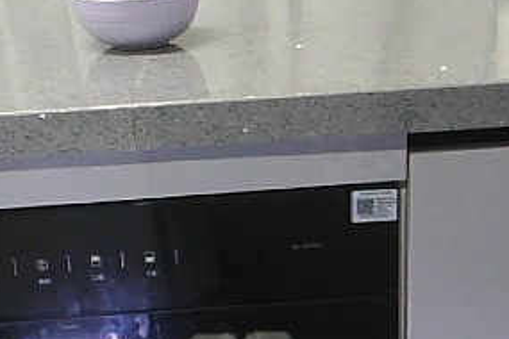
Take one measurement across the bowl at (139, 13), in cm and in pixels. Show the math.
True size ≈ 11.3 cm
Edge pixels: (75, 13), (193, 13)
Size in the image = 193 - 75 = 118 px
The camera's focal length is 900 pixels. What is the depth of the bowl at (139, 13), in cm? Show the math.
Depth = focal length × true size / size in the image = 900 × 11.3 / 118 = 86.2 cm
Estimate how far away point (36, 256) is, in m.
0.78
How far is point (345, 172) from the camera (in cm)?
75.9
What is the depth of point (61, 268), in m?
0.79
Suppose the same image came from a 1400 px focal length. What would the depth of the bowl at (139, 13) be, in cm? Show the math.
Depth = focal length × true size / size in the image = 1400 × 11.3 / 118 = 134.1 cm
